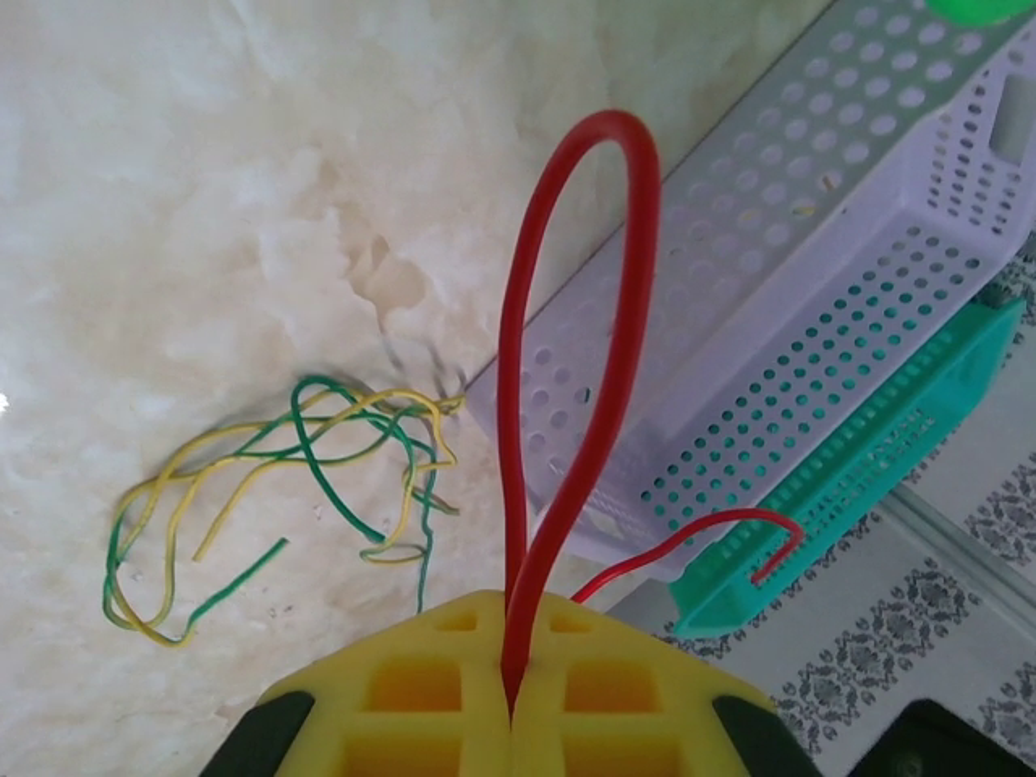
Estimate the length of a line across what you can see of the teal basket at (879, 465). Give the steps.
Real span ≈ 34.5 cm
Edges: (676, 634), (1022, 310)
Apparent span = sqrt((1022 - 676)^2 + (634 - 310)^2) = 474 px
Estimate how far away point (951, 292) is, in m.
0.443
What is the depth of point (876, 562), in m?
0.783
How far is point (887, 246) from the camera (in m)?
0.472
